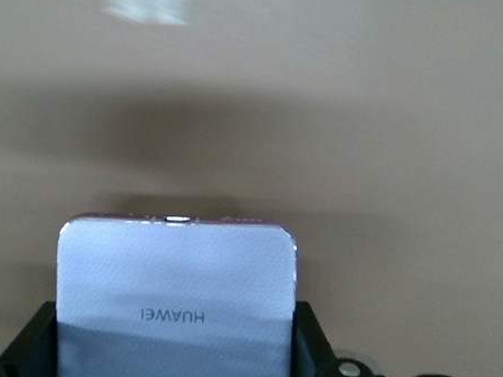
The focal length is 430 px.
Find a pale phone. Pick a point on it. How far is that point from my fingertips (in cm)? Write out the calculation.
Where the fingertips would meet: pixel (176, 316), depth ≈ 16.4 cm
Pale phone: pixel (175, 303), depth ≈ 12.7 cm
Forward = object depth − fingertip depth = 12.7 − 16.4 = -3.7 cm
Right of the fingertips ≈ 0.2 cm
Down from the fingertips ≈ -1.8 cm
Straight-line distance = √(forward² + right² + down²) = √((-3.7)² + 0.2² + (-1.8)²) = 4.1 cm
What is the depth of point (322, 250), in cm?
19.5
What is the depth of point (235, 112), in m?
0.180
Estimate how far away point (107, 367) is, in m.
0.127
